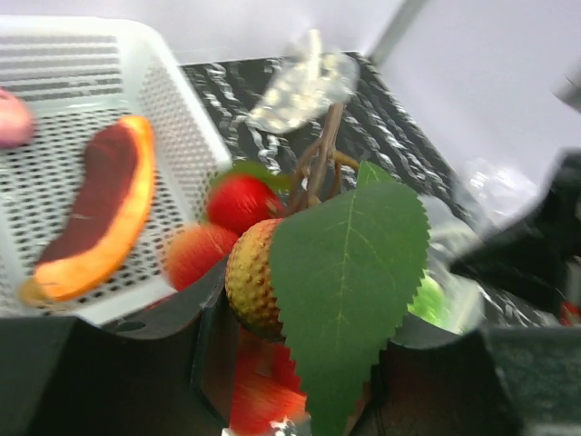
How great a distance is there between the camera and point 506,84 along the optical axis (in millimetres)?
663

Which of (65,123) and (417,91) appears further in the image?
(417,91)

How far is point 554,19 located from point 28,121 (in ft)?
2.569

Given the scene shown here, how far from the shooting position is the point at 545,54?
601 millimetres

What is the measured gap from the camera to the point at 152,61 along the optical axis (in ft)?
1.484

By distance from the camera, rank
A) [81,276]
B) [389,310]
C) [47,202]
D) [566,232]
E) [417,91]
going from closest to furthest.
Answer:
1. [389,310]
2. [566,232]
3. [81,276]
4. [47,202]
5. [417,91]

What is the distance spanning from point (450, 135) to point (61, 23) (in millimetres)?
726

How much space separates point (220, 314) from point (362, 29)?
83.4cm

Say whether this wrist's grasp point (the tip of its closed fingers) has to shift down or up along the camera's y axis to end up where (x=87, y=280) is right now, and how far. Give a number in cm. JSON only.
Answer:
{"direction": "down", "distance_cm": 3.8}

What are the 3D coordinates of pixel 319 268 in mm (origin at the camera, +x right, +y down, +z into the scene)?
(6, 11, 80)

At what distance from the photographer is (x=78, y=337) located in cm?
3.2

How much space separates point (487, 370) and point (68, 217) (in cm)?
43.2

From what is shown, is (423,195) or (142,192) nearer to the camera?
(142,192)

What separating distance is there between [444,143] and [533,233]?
0.589 m

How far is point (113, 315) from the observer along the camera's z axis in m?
0.360

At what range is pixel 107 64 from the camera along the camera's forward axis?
0.458m

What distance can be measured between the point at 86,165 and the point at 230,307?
0.409m

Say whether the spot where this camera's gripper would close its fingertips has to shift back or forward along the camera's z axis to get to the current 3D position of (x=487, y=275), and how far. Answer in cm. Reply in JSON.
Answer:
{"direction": "forward", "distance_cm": 12.1}

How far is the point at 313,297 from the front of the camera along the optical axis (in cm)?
7.8

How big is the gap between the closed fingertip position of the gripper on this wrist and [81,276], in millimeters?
278

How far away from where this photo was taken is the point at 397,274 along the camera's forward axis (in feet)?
0.252

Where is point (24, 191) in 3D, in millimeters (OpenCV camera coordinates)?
(-303, -34, 395)

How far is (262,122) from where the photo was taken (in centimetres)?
58.4

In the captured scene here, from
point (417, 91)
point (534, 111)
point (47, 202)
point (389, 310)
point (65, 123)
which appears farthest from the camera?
point (417, 91)

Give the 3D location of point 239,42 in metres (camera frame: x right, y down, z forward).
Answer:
(-0.093, -0.315, 0.618)

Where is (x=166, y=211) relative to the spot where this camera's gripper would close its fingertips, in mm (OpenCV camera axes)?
(-156, -32, 297)

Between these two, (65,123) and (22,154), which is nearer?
(22,154)
